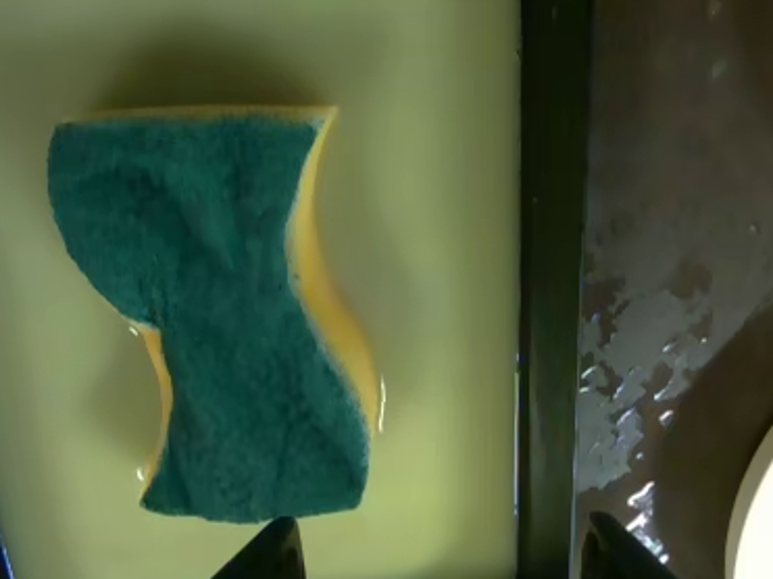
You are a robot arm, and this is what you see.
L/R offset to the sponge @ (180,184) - Left 0.065 metres
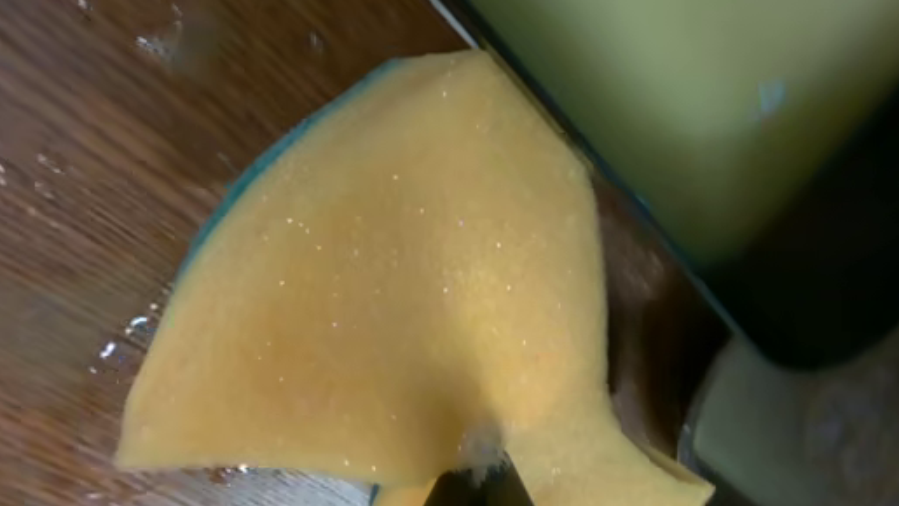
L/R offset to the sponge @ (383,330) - Left 0.019 metres
